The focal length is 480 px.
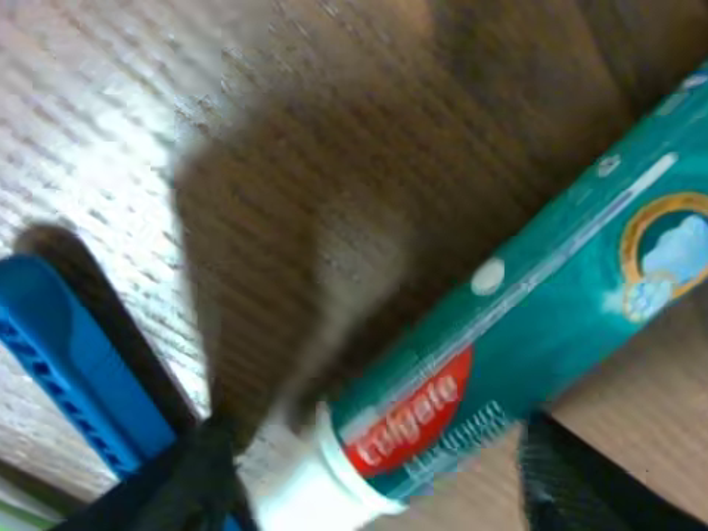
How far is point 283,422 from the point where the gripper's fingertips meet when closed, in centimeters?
1.6

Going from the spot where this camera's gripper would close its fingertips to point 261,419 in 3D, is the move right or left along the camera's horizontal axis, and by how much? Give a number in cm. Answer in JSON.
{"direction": "left", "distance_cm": 2.0}

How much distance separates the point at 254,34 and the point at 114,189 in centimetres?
3.2

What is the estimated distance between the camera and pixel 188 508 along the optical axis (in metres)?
0.079

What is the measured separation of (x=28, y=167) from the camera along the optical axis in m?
0.072

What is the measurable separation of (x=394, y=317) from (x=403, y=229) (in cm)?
1.7

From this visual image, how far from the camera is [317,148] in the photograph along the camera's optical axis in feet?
0.238

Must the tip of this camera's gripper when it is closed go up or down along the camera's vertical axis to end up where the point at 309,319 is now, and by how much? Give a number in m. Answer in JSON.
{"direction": "up", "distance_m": 0.024}

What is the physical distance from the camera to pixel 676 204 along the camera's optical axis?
6.1cm

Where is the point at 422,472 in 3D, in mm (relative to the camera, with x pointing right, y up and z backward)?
(11, -34, -78)

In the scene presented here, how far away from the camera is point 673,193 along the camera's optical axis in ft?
0.200

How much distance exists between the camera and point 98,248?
0.078 meters

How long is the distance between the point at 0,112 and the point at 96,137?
13mm

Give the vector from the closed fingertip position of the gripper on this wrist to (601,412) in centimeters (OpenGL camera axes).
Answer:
(5.2, 0.2, -0.6)

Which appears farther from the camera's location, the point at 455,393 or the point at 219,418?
the point at 219,418

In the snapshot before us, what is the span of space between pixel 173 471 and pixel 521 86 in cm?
7.9

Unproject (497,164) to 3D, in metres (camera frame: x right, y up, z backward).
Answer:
(0.023, 0.016, -0.075)

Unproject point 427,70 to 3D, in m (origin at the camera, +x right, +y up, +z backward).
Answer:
(0.010, 0.028, -0.068)

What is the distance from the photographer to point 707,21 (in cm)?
6.7

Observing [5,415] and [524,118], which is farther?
[5,415]

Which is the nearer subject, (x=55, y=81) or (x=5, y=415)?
(x=55, y=81)

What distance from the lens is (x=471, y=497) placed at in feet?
0.367

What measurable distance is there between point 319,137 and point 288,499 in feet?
0.245

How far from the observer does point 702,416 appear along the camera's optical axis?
104 mm

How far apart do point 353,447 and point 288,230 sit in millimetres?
38
